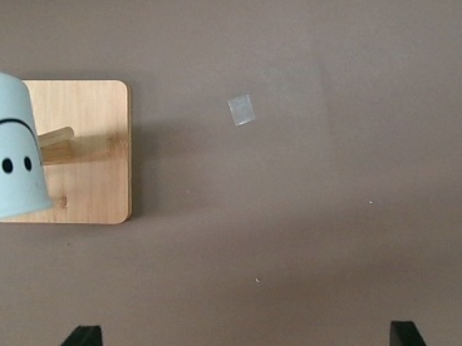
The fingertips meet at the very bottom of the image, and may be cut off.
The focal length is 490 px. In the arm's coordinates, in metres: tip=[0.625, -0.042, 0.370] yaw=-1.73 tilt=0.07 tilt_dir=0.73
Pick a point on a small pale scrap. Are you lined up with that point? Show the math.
Small pale scrap: pixel (241, 107)
Spot straight below the gripper: (290, 192)
Gap right in the image: about -0.053 m
Gap up in the image: about 0.095 m
Image right, in the arm's axes = (cos(yaw), sin(yaw)) = (cos(-1.73), sin(-1.73)) = (-0.159, -0.987)
Image up, in the arm's axes = (-sin(yaw), cos(yaw)) = (0.987, -0.159)
Move = gap right * image right + gap up * image up = -0.053 * (-0.159, -0.987) + 0.095 * (0.987, -0.159) = (0.102, 0.037) m
Goal = tip + move = (0.625, -0.042) + (0.102, 0.037) = (0.727, -0.005) m
Distance to move = sqrt(0.102^2 + 0.037^2) = 0.109 m
Lined up (within 0.02 m)? 0.109 >= 0.02, so no
